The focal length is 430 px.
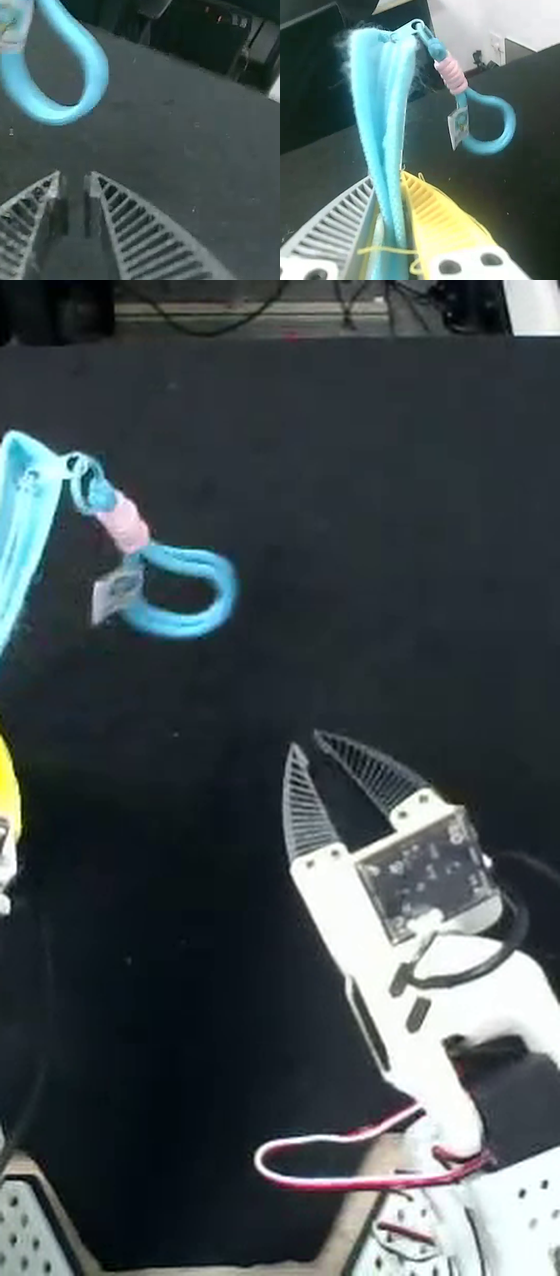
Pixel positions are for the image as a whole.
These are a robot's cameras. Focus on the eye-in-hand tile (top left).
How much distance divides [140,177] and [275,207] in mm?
98

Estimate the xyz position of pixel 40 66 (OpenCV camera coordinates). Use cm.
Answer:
(-8.8, -6.4, 37.0)

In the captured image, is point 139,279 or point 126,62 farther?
point 126,62

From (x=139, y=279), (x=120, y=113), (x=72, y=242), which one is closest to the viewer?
(x=139, y=279)

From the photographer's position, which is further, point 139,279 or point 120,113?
point 120,113

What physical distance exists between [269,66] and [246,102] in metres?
1.23

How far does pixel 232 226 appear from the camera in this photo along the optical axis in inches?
11.31

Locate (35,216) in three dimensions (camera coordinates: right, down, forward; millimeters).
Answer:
(-27, 20, 110)

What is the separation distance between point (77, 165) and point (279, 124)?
196mm

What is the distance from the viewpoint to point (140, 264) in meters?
0.10

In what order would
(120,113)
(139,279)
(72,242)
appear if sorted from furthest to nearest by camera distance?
1. (120,113)
2. (72,242)
3. (139,279)

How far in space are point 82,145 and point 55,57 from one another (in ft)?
0.39

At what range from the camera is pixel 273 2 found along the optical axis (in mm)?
1406

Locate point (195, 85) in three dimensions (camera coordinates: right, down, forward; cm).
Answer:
(5.2, -5.1, 40.2)

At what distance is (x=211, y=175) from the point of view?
318 millimetres

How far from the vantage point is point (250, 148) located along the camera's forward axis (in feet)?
1.16

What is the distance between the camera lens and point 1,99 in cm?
32.2

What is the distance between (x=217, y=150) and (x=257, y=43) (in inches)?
49.82

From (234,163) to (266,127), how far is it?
0.216 feet

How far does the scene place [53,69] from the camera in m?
0.37

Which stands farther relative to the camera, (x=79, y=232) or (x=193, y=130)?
(x=193, y=130)

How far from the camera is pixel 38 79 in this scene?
35.7 cm

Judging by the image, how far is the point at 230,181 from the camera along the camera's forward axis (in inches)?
12.56
